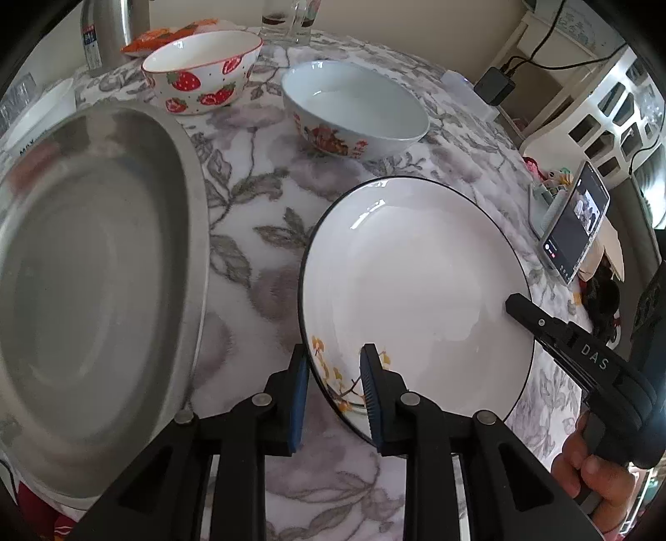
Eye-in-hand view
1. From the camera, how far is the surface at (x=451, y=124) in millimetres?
261 millimetres
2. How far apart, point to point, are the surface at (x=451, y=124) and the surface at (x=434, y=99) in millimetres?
60 millimetres
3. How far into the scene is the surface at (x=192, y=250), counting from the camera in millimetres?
82 millimetres
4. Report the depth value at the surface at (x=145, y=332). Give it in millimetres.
113 millimetres
